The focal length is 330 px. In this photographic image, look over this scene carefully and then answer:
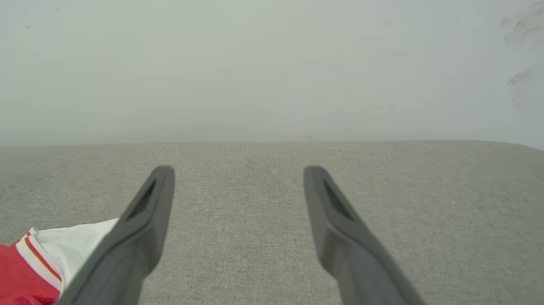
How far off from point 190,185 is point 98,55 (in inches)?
14.22

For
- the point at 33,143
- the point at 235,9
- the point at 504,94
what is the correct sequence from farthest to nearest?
the point at 33,143 > the point at 504,94 > the point at 235,9

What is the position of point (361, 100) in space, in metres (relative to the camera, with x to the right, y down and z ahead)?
(0.158, -0.093, 0.608)

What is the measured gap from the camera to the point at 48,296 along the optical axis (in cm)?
23.0

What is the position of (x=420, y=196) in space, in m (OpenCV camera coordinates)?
(0.156, 0.046, 0.363)

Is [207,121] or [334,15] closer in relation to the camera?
[334,15]

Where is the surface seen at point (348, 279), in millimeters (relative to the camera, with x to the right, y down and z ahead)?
(17, 29, 77)

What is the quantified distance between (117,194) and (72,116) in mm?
378

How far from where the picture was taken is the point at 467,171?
0.402 m

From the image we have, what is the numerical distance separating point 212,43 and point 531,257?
49.8cm

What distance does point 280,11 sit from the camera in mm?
526

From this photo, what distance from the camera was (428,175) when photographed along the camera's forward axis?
0.394 metres

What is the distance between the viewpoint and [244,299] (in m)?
0.257

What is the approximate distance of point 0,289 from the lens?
22.8cm

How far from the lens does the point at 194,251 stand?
0.968 ft

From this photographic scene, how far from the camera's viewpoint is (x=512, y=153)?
449 mm

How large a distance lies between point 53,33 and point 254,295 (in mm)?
577

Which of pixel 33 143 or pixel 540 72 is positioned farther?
pixel 33 143

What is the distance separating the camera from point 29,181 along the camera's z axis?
1.304 ft

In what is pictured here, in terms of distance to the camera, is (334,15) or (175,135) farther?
(175,135)

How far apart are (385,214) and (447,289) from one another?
0.280 feet

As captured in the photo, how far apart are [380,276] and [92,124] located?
703 mm

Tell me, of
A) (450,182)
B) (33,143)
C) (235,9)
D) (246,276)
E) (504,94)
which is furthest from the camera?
(33,143)
